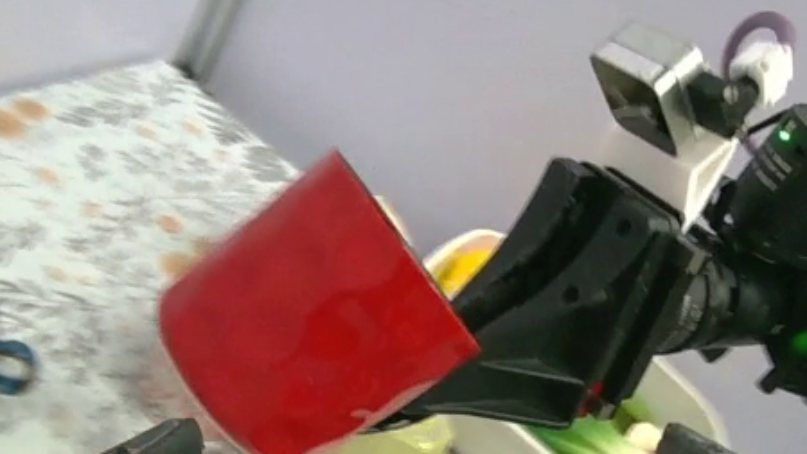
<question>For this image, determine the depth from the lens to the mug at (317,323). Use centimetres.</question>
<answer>24.2 centimetres</answer>
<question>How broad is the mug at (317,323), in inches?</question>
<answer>3.3 inches</answer>
